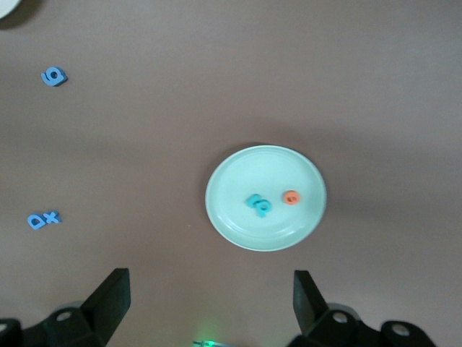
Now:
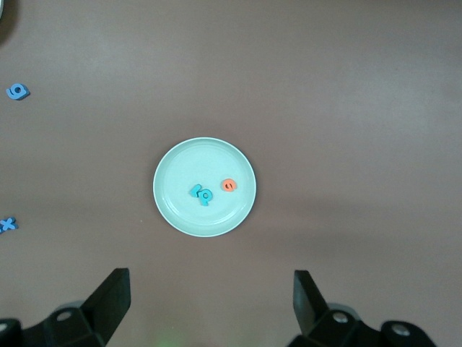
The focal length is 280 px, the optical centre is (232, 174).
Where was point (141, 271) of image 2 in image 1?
[186, 274]
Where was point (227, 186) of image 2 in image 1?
[289, 198]
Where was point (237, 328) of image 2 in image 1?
[281, 334]
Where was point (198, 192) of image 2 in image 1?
[255, 203]
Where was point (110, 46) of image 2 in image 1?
[161, 23]
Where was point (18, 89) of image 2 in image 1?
[54, 74]
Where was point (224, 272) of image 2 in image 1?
[274, 283]
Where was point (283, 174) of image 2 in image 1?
[356, 190]
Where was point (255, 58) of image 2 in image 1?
[345, 46]
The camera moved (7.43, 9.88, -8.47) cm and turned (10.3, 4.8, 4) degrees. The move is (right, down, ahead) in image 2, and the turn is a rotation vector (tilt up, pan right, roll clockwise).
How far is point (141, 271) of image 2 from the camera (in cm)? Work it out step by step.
Match in image 1: (186, 274)
Lens distortion: small
Without the rotation = (186, 274) rotated by (-10.3, -4.8, -4) degrees = (166, 342)
Parallax in y = 342 − 271 = 71 px
Pixels from centre = 342 − 174 = 168 px
Depth = (focal length × move down − pixels from centre × move ahead) / parallax = (280 × 9.88 − 168 × (-8.47)) / 71 = (2766.4 − (-1422.96)) / 71 = 4189.36 / 71 = 59.0 cm
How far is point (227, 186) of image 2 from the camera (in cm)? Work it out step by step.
Match in image 1: (289, 198)
Lens distortion: small
Without the rotation = (289, 198) rotated by (-10.3, -4.8, -4) degrees = (270, 246)
Parallax in y = 246 − 186 = 60 px
Pixels from centre = 246 − 174 = 72 px
Depth = (focal length × move down − pixels from centre × move ahead) / parallax = (280 × 9.88 − 72 × (-8.47)) / 60 = (2766.4 − (-609.84)) / 60 = 3376.24 / 60 = 56.3 cm
